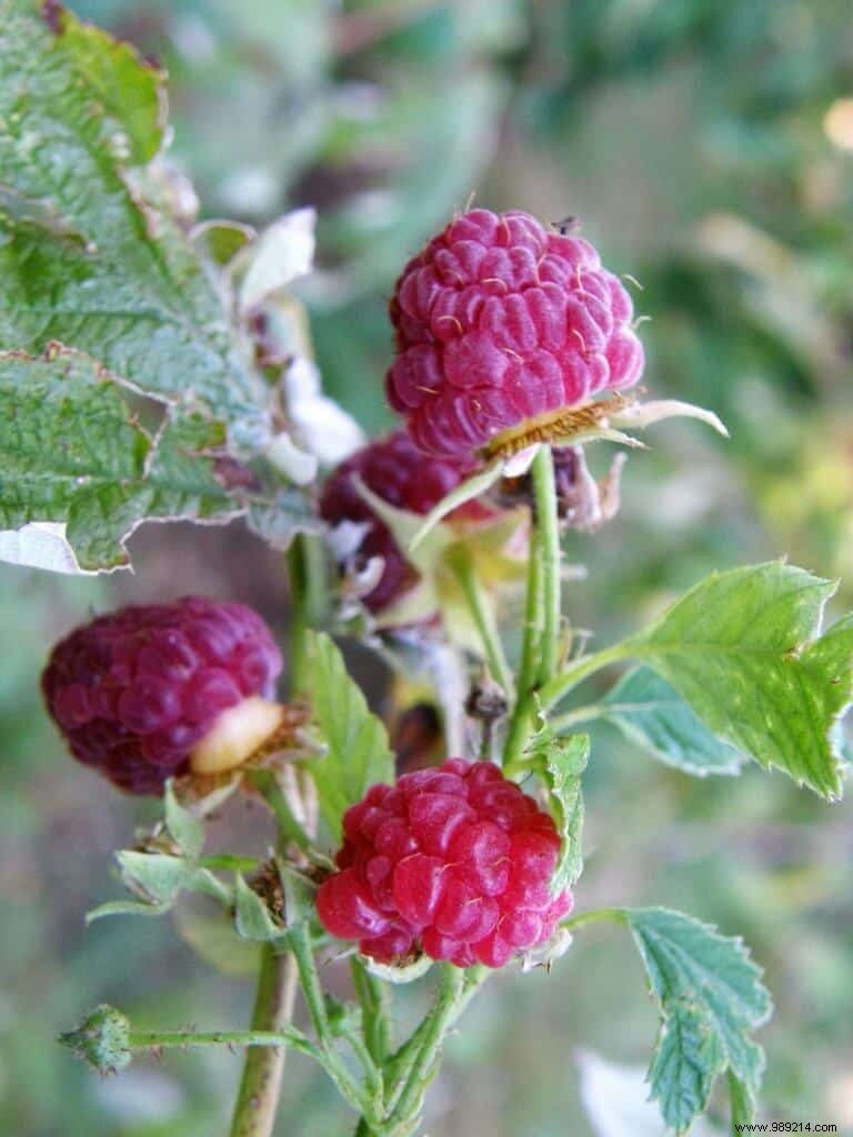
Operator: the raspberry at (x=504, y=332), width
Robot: about 0.7 in
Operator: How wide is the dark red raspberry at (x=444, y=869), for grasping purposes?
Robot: about 0.7 in
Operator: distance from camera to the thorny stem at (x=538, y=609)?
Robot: about 5.7 in
